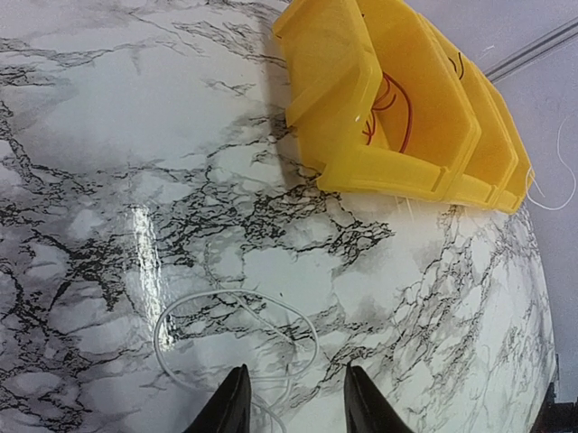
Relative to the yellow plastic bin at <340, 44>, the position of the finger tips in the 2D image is lower.
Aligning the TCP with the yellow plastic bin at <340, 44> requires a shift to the right.
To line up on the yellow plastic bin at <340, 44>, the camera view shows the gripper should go up.
